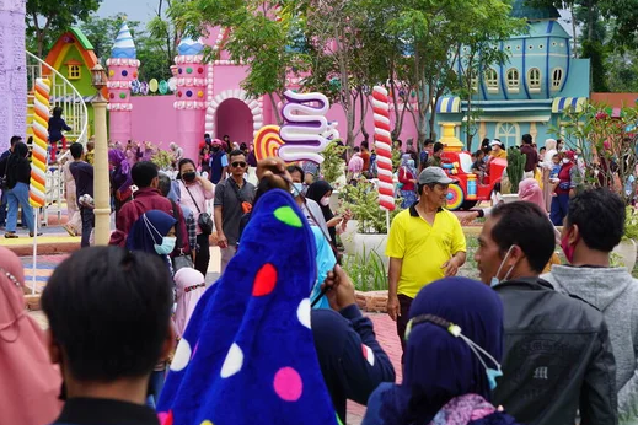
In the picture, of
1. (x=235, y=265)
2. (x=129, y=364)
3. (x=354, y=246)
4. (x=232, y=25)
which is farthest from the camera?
(x=232, y=25)

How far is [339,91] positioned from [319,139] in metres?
15.7

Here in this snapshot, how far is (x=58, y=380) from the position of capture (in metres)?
3.57

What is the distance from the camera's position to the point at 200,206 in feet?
36.0

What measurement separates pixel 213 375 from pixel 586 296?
4.37 ft

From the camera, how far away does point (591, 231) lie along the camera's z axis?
378cm

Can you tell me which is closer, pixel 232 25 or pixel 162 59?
pixel 232 25

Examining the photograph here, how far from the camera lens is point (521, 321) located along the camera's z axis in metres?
3.38

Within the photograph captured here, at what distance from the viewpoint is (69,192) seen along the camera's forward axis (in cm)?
1826

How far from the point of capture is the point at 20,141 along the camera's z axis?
58.8ft

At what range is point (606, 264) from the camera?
12.4ft

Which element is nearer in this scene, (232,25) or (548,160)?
(548,160)

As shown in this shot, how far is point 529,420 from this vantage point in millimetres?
3375

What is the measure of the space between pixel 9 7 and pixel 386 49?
10981 millimetres

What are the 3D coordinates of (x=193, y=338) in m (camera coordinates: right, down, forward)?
(-0.41, 0.42, 3.63)

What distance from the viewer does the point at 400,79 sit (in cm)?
3092

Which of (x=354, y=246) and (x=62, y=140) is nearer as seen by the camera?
(x=354, y=246)

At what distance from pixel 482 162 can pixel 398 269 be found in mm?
20104

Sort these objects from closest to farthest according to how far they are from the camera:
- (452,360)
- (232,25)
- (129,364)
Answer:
(129,364) → (452,360) → (232,25)

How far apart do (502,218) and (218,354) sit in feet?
3.43

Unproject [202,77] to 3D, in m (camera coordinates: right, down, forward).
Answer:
(-4.25, -4.90, 40.00)

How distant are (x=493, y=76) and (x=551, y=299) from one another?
110 ft

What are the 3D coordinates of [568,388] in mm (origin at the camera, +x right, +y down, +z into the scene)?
(762, 538, 3352)
